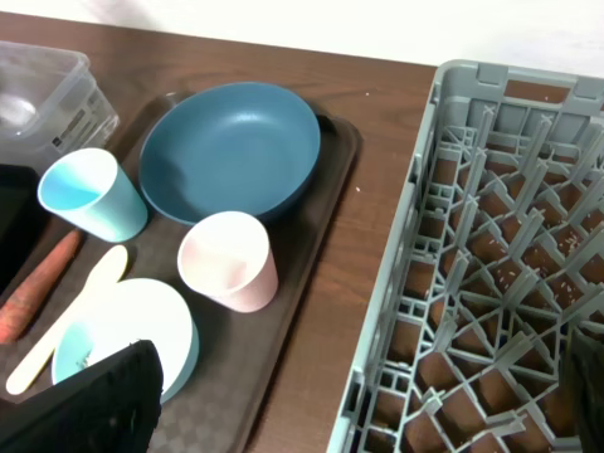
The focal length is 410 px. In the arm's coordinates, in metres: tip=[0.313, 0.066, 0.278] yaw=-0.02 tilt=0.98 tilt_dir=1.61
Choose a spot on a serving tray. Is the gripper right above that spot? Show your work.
Serving tray: pixel (254, 340)
Going straight down, the gripper lands at: (383, 447)
Error right in the image: about -0.120 m
Error up in the image: about 0.090 m
Image right, in the arm's axes = (cos(yaw), sin(yaw)) = (cos(-0.02), sin(-0.02)) = (1.000, -0.020)
Image up, in the arm's axes = (-sin(yaw), cos(yaw)) = (0.020, 1.000)
Move = error right * image right + error up * image up = -0.120 * (1.000, -0.020) + 0.090 * (0.020, 1.000) = (-0.118, 0.092) m
Goal = tip + move = (0.313, 0.066) + (-0.118, 0.092) = (0.195, 0.158) m
Distance to move = sqrt((-0.118)^2 + 0.092^2) = 0.150 m
Lined up (within 0.02 m)? 0.150 >= 0.02, so no
